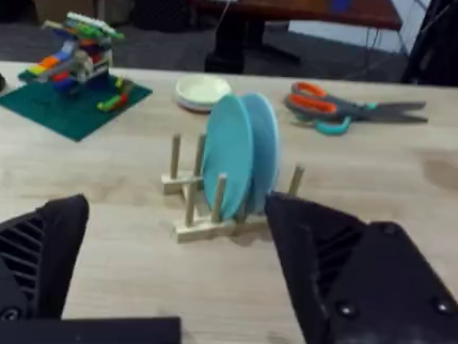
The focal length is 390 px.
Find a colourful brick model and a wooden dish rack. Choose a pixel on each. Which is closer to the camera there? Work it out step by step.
Colourful brick model: at (77, 89), depth ≈ 55.8 cm
Wooden dish rack: at (204, 231), depth ≈ 36.8 cm
Compare the depths: 36.8 < 55.8
Answer: wooden dish rack
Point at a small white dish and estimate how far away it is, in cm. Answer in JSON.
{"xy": [201, 92], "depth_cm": 56.3}
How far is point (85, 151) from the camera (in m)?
0.474
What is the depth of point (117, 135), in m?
0.502
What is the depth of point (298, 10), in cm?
124.1
